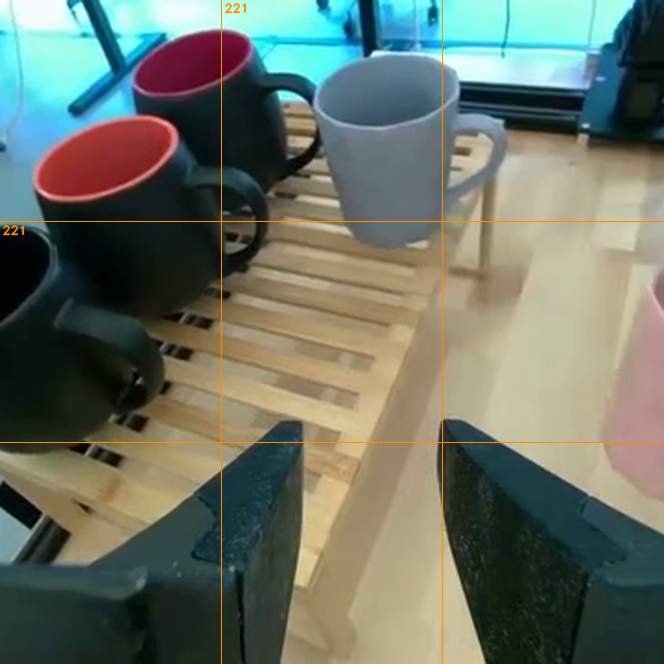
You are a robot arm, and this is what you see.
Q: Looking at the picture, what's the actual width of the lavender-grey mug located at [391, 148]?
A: 0.116 metres
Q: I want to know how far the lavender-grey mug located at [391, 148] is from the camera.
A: 0.347 metres
